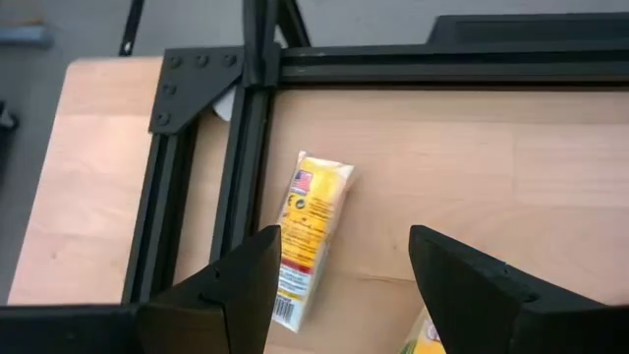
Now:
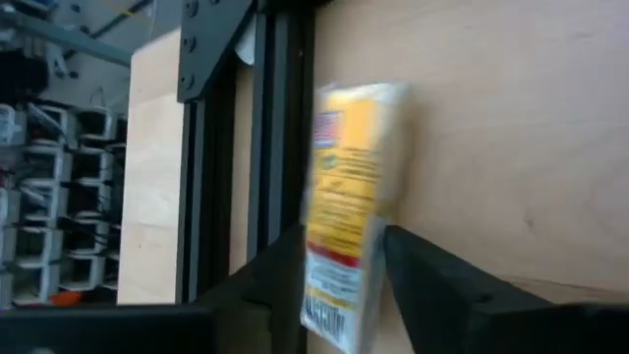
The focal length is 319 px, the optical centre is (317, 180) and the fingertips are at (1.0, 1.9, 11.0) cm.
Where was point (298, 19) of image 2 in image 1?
[268, 98]
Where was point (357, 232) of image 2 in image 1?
[312, 251]
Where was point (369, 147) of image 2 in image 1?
[327, 200]
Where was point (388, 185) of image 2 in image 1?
[333, 224]
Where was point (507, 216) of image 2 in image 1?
[384, 243]
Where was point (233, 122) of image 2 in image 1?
[192, 158]
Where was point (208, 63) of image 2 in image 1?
[188, 110]
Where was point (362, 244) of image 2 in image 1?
[314, 259]
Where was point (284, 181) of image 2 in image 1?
[247, 210]
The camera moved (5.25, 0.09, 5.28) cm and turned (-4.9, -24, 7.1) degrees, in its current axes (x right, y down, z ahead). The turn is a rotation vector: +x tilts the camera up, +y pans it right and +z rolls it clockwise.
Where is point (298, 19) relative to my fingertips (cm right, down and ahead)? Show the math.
Match in image 1: (268, 98)
Lens distortion: small
Corrected for the turn = (268, 98) rotated by (4.9, 24, -7.1) degrees = (392, 65)
Disparity in x = 392 - 298 = 94 px
Pixels from centre = 392 - 317 = 75 px
Depth = (focal length * move right - pixels from centre * move ahead) / disparity = (319 * 5.25 - 75 * 5.28) / 94 = (1674.75 - 396) / 94 = 1278.75 / 94 = 13.6 cm
Right of the camera = (x - centre x) * depth / focal length = (298 - 317) * 13.6 / 319 = -0.8 cm
Down from the camera = (y - centre y) * depth / focal length = (19 - 180) * 13.6 / 319 = -6.9 cm
Offset = (right, down, depth) - fingertips = (-0.8, -6.9, 13.6) - (1.0, 1.9, 11.0) = (-1.8, -8.8, 2.6) cm
If I closed now, would that point be between the fingertips? no
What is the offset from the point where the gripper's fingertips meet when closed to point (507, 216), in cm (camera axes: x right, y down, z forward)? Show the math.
Match in image 1: (384, 243)
Lens distortion: small
Corrected for the turn = (384, 243) rotated by (4.9, 24, -7.1) degrees = (553, 205)
Disparity in x = 553 - 507 = 46 px
Pixels from centre = 553 - 317 = 236 px
Depth = (focal length * move right - pixels from centre * move ahead) / disparity = (319 * 5.25 - 236 * 5.28) / 46 = (1674.75 - 1246.08) / 46 = 428.67 / 46 = 9.3 cm
Right of the camera = (x - centre x) * depth / focal length = (507 - 317) * 9.3 / 319 = 5.5 cm
Down from the camera = (y - centre y) * depth / focal length = (216 - 180) * 9.3 / 319 = 1.0 cm
Offset = (right, down, depth) - fingertips = (5.5, 1.0, 9.3) - (1.0, 1.9, 11.0) = (4.5, -0.9, -1.7) cm
If I closed now, would that point be between the fingertips? maybe
